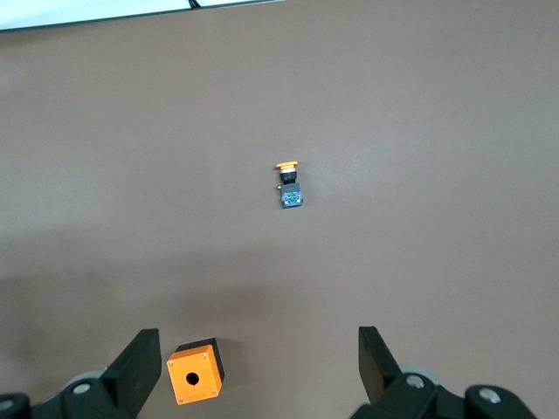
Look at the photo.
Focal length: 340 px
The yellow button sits 17.2 inches from the gripper's fingertips.
